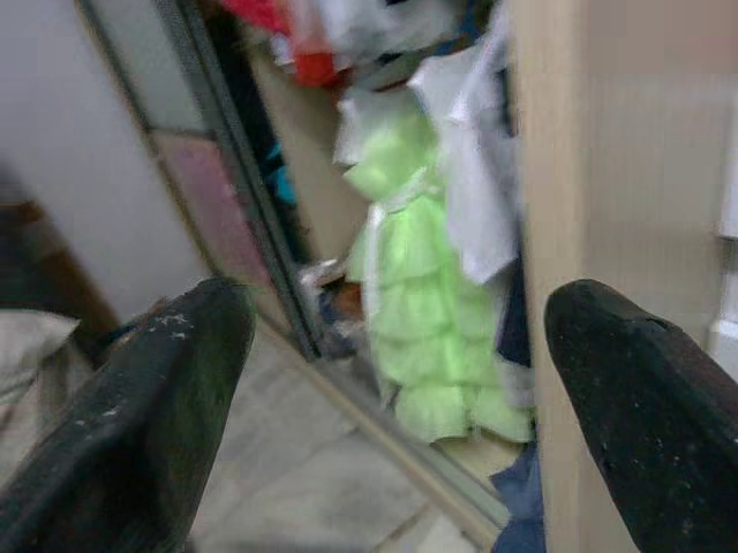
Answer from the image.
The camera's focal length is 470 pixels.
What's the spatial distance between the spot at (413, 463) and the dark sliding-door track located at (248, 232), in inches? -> 21.8 in.
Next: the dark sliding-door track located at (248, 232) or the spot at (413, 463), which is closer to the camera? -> The spot at (413, 463).
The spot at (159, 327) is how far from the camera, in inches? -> 2.8 in.
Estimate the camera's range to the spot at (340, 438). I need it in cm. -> 109.0 cm.
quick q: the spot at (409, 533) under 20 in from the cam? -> Nope.
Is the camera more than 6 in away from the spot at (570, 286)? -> Nope.
